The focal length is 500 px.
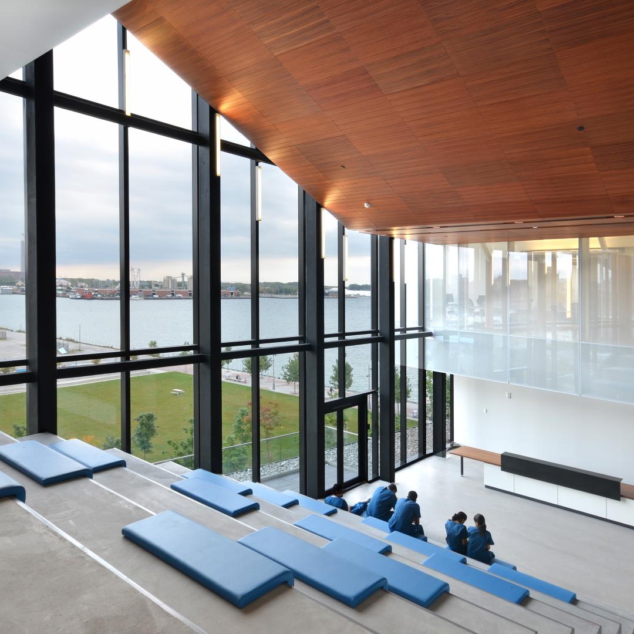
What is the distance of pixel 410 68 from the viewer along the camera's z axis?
464 cm

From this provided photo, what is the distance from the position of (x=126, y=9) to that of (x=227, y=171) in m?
3.40

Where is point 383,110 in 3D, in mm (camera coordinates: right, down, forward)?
(703, -2196, 5312)

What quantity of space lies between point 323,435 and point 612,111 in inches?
273

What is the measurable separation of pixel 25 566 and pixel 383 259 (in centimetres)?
948

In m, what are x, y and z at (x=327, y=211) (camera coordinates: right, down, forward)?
(0.19, -1.97, 9.31)

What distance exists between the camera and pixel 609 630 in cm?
473

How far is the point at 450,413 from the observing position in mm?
13836

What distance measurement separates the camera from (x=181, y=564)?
2947 mm

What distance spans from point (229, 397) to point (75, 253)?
3230mm

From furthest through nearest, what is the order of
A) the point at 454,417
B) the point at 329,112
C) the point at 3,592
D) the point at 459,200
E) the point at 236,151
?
the point at 454,417, the point at 236,151, the point at 459,200, the point at 329,112, the point at 3,592

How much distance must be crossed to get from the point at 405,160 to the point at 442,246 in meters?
5.53

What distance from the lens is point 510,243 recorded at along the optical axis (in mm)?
10000

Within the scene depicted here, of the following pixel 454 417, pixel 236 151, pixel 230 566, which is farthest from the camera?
pixel 454 417

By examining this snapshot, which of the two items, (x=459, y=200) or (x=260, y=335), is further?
(x=260, y=335)

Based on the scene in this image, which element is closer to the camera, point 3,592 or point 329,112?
point 3,592

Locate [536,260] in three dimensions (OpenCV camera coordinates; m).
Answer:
(4.23, -1.08, 9.63)

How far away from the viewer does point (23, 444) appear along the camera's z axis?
475 cm

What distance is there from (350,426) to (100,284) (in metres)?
6.09

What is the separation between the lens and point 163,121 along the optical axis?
698 centimetres

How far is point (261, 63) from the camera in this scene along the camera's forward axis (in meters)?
5.12

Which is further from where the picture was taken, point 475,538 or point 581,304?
point 581,304

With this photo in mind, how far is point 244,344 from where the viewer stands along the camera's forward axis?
8273 mm
